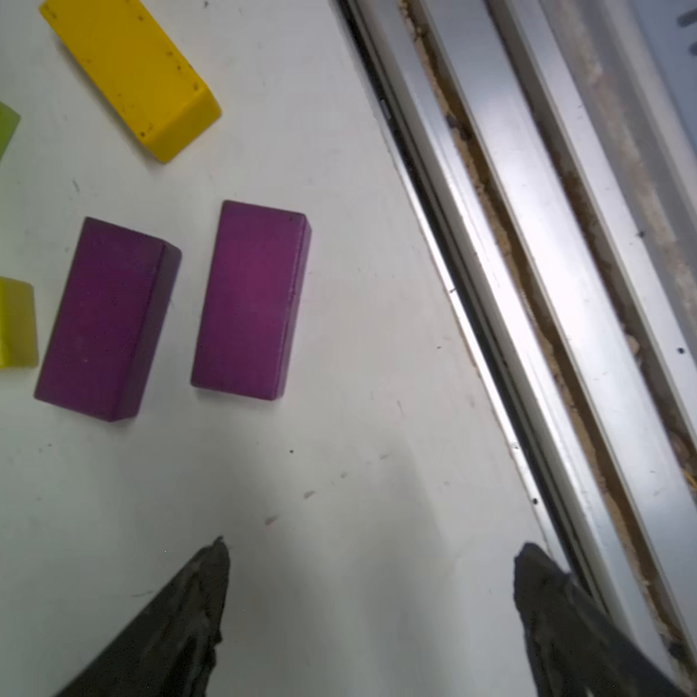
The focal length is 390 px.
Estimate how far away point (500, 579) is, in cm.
14.1
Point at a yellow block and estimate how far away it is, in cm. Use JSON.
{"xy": [112, 35], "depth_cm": 13.3}
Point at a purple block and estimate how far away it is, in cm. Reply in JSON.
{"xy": [93, 378], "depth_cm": 13.1}
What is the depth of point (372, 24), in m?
0.148
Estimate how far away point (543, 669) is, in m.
0.082
